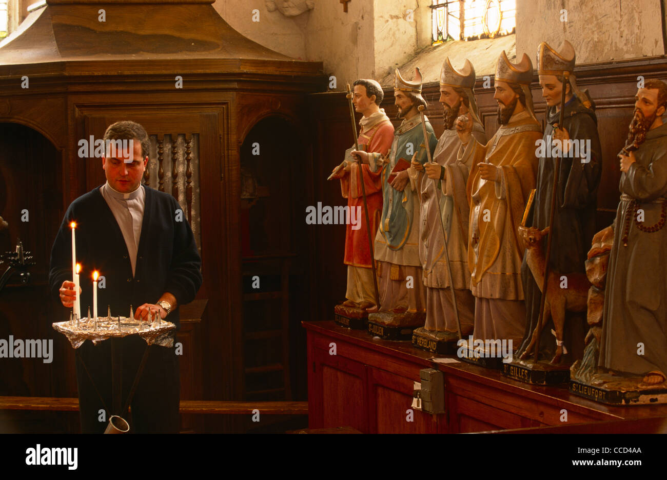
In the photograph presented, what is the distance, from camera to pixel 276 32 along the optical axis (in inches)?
334

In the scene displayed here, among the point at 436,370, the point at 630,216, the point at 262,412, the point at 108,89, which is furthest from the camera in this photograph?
the point at 108,89

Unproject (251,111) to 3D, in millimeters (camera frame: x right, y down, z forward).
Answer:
(-681, -1063, 7418)

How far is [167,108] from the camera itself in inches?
285

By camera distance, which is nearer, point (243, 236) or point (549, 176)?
point (549, 176)

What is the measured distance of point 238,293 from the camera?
24.2 ft

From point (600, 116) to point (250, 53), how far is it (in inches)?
148

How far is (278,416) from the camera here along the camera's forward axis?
7.84 m

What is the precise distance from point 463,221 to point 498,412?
1.09 metres

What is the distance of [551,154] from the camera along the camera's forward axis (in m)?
4.17

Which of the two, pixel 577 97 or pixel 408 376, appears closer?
pixel 577 97

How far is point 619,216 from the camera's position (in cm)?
383

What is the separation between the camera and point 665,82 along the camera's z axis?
13.6 ft

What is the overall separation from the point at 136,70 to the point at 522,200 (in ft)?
12.5

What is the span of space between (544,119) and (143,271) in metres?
2.33

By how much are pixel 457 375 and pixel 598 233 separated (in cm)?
123

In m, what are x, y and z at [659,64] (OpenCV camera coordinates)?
(1.54, -0.82, 4.22)

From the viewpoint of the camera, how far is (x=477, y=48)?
6.80 meters

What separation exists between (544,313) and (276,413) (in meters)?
2.42

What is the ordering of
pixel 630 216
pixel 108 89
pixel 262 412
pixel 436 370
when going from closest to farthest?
pixel 630 216
pixel 436 370
pixel 262 412
pixel 108 89

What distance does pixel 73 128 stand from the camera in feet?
23.3
